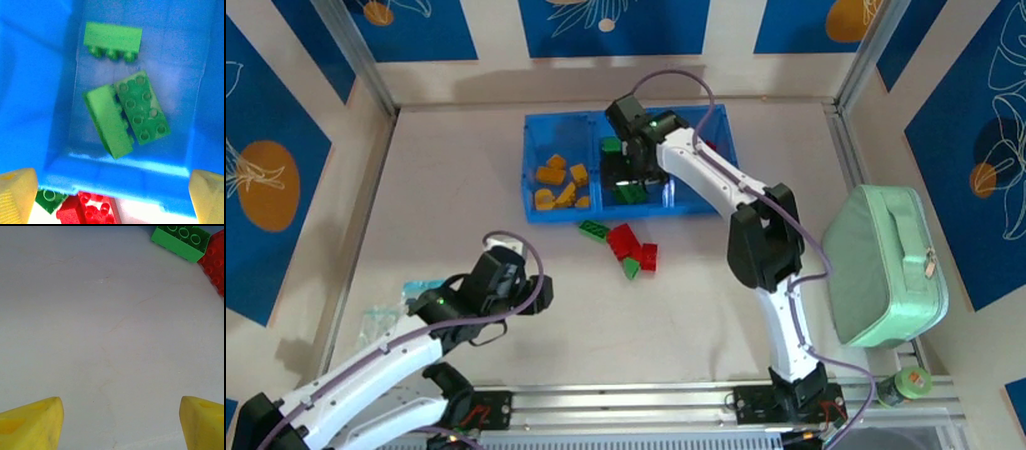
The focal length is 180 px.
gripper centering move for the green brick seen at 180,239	7 cm right, then 8 cm up
